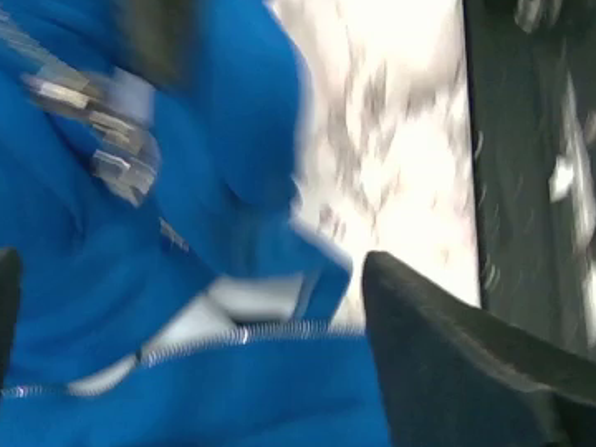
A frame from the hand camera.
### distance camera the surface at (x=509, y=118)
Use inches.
17.0

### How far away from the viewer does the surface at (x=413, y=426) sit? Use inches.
4.7

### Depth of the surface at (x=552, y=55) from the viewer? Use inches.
17.5

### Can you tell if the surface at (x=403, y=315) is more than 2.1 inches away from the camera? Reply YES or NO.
YES

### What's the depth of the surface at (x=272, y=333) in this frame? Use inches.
14.1

